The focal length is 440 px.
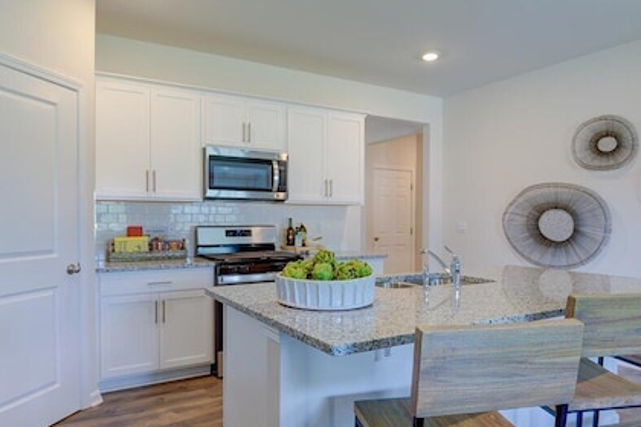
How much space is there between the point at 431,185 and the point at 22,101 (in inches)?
162

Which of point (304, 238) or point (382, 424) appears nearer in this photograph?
point (382, 424)

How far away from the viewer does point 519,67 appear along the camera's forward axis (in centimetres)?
422

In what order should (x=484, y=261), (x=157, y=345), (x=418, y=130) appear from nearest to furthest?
(x=157, y=345)
(x=484, y=261)
(x=418, y=130)

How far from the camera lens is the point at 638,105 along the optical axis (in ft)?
11.6

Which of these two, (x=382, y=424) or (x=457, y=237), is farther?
(x=457, y=237)

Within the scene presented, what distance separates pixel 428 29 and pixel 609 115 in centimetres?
175

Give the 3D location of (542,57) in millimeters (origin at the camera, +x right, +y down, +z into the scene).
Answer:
(1973, -1389, 3923)

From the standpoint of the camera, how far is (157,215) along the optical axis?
3.66 meters

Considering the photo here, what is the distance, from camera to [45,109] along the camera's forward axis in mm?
2473

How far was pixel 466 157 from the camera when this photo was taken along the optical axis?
499 cm

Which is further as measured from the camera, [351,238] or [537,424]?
[351,238]

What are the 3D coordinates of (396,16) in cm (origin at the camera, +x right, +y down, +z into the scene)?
(54, -140, 313)

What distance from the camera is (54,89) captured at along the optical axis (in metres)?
2.53

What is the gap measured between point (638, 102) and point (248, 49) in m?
3.21

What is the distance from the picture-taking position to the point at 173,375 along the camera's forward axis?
3.25 m

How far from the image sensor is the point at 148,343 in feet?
10.1

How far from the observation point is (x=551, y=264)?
410 centimetres

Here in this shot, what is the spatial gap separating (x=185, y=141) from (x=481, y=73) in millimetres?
2948

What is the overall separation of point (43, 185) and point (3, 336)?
32.2 inches

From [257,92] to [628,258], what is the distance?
3488 millimetres

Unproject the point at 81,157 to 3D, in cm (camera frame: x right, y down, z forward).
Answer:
(-146, -34, 269)

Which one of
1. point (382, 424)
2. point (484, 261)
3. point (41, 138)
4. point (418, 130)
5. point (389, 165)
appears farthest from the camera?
point (389, 165)
